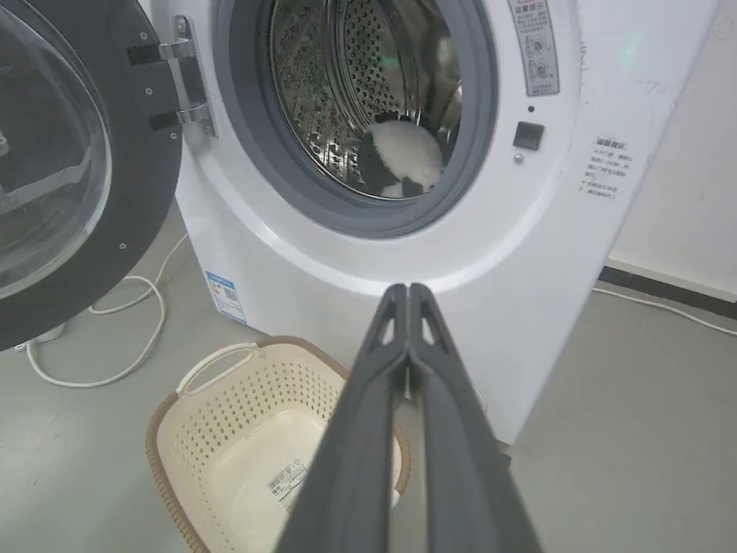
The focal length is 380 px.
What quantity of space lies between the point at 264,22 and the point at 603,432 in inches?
30.98

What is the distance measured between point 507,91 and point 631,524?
60.5 cm

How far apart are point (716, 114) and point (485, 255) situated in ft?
2.023

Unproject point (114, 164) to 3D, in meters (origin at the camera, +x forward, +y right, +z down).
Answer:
(0.439, -0.287, -0.127)

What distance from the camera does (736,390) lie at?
2.128 feet

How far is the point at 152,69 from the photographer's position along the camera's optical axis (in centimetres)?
43.6

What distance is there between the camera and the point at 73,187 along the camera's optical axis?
0.419 m

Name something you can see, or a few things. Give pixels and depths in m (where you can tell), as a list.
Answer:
- looped cable [153,339]
- machine [447,269]: 0.445 m

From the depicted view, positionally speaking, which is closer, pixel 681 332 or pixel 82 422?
pixel 82 422

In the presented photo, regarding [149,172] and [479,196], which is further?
[149,172]

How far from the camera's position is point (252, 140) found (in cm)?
49.4

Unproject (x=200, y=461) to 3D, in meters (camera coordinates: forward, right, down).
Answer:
(0.556, -0.242, 0.267)

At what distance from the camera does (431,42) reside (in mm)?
663

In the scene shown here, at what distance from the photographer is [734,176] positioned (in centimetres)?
64.8

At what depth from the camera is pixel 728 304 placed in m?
0.763

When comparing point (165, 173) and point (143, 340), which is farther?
point (143, 340)

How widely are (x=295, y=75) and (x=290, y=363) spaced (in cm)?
42.8

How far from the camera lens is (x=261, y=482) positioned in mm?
558
